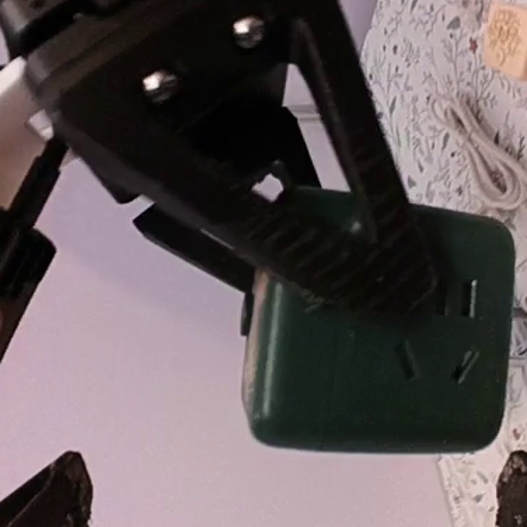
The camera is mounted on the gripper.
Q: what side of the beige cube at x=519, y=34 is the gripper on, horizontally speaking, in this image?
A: left
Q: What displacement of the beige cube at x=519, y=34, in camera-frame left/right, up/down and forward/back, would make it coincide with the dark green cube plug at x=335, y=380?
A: left 16.1 cm, then down 18.3 cm, then back 21.6 cm
